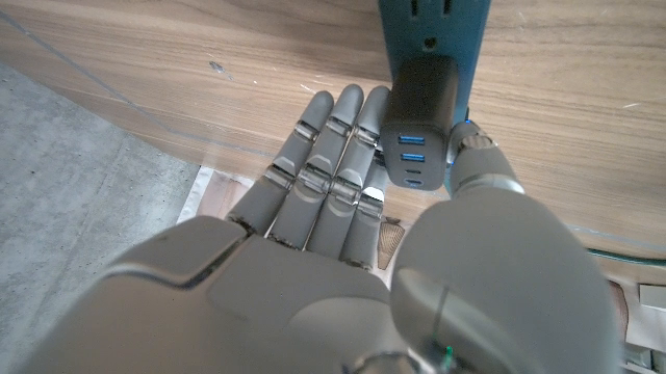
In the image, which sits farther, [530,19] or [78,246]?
[78,246]

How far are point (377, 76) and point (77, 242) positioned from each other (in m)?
0.78

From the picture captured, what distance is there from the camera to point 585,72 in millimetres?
111

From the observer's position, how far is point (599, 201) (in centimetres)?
19.7

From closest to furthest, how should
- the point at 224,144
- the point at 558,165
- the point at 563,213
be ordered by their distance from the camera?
the point at 558,165
the point at 563,213
the point at 224,144

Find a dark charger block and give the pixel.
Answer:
[423,118]

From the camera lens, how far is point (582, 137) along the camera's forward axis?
0.14m

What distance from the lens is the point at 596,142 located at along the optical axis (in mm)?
145

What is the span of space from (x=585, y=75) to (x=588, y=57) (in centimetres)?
1.0

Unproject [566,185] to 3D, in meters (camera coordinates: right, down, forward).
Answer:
(0.189, -0.007, 0.190)

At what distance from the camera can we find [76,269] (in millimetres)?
558

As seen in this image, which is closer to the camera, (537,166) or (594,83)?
(594,83)

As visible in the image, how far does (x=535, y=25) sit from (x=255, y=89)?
0.18 metres

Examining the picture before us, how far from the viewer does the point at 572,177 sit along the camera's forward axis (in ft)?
0.59

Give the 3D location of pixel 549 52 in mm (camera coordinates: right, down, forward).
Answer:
(99, -61, 108)

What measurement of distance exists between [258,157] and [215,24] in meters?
0.20

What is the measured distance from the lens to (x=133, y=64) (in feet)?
0.71

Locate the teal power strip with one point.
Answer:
(432, 25)

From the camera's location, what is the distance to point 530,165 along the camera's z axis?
0.598 feet
